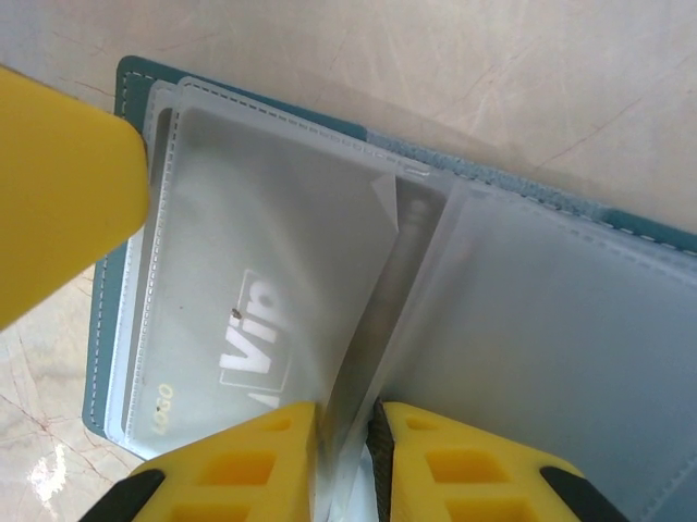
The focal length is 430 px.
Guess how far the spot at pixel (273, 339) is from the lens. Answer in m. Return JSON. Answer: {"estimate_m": 0.090}
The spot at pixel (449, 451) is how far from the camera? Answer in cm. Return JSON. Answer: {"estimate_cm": 7.0}
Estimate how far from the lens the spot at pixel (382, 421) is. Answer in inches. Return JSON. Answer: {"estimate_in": 3.2}
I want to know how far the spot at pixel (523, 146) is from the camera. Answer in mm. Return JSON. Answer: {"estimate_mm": 74}
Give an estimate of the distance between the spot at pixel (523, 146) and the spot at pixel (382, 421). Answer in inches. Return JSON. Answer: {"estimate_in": 2.2}
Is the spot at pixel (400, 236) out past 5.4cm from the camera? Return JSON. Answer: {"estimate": true}
